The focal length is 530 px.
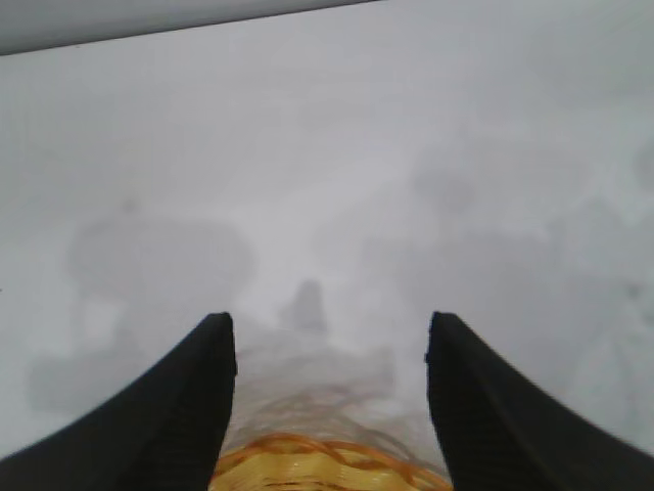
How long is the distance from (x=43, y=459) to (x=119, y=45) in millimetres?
264

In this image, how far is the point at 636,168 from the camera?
12.59 inches

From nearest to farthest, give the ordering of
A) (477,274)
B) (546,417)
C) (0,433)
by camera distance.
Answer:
(546,417) → (0,433) → (477,274)

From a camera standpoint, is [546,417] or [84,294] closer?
[546,417]

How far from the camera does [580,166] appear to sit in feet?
1.027

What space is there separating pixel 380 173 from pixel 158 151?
0.381 feet

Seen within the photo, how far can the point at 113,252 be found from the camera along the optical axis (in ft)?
0.840

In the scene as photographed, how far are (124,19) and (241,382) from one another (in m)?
0.213

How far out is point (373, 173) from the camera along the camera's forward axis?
0.286 meters

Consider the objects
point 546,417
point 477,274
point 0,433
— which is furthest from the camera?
point 477,274

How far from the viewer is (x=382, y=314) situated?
273mm

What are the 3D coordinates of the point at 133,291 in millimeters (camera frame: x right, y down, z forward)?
(-96, 28, 254)

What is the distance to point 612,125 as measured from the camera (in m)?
0.322

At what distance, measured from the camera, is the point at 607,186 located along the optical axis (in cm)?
31.4

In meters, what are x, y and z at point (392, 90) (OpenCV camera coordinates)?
(0.034, -0.080, 0.300)

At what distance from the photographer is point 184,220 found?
0.867 ft

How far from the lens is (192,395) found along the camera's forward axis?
0.091m

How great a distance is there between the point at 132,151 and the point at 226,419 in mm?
190

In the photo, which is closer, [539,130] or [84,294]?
[84,294]

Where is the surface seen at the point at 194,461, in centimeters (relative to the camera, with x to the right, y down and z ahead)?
(-2.4, 4.0, 9.3)

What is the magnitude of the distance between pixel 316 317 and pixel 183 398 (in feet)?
0.599

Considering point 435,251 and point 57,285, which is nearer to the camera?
point 57,285
